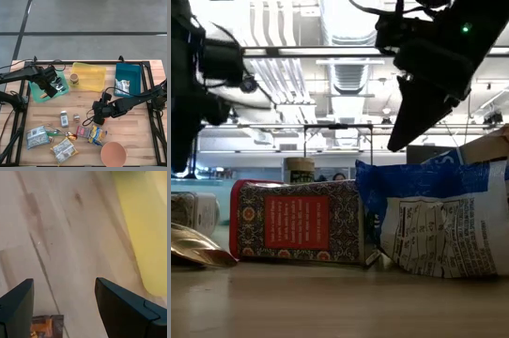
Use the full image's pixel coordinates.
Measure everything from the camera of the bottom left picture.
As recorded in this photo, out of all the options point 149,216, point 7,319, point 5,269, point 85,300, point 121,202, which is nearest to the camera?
point 7,319

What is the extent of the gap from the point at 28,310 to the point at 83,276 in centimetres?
14.1

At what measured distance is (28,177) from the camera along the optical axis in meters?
0.229

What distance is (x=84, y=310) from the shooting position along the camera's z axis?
209mm

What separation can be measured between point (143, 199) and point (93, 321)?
17.0 centimetres

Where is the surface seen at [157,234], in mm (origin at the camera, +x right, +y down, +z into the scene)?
(89, -24, 235)

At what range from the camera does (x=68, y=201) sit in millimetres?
244

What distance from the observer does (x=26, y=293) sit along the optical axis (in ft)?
0.259

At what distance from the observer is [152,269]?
23.5 centimetres

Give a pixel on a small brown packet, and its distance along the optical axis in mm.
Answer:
[42,336], 175 mm

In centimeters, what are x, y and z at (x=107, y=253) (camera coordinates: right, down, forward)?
(3.0, -0.1, 24.5)

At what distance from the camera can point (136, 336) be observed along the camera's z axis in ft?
0.243

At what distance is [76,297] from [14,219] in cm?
12.0

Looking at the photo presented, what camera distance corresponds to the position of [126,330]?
0.081 metres

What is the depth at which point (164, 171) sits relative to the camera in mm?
344

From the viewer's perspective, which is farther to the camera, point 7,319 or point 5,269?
point 5,269

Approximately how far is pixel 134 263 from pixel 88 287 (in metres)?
0.079

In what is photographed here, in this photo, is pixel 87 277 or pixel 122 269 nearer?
pixel 87 277
